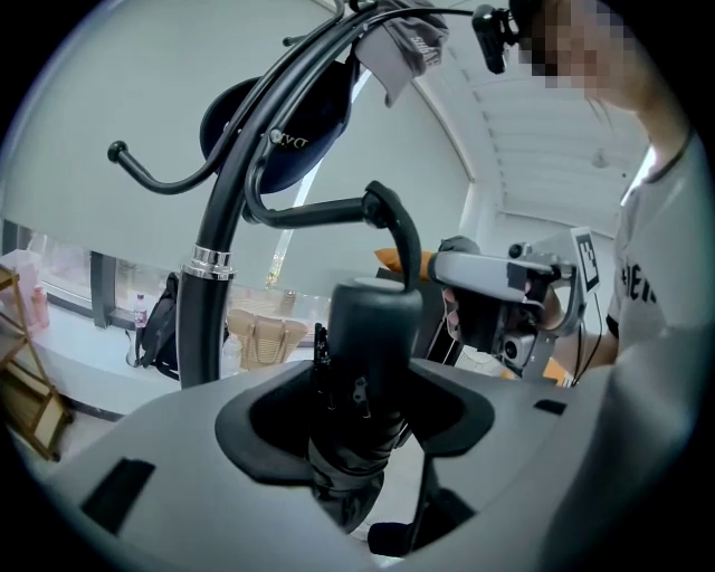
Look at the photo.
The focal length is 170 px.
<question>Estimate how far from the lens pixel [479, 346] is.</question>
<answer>15.0 cm</answer>
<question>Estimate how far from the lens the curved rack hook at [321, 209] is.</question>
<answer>8.9 cm</answer>
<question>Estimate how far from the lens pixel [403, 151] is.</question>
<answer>97.7 cm</answer>
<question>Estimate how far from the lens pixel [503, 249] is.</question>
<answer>206.4 cm</answer>
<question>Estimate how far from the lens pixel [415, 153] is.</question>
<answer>104.3 cm</answer>
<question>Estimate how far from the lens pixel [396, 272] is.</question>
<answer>73.9 cm</answer>
